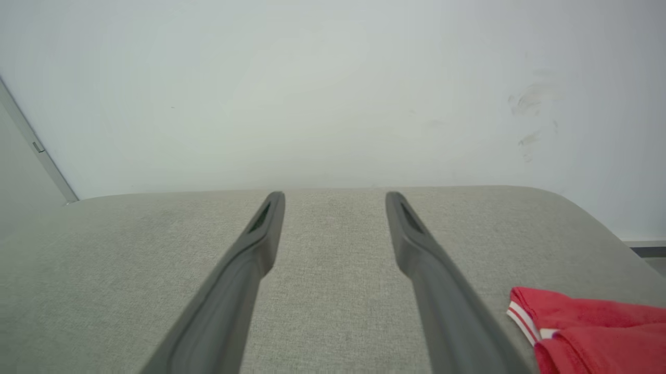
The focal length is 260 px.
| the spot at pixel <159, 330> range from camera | 25.3 centimetres |
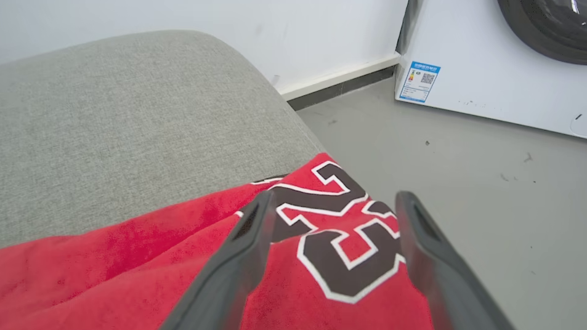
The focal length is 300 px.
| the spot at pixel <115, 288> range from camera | 13.1 centimetres |
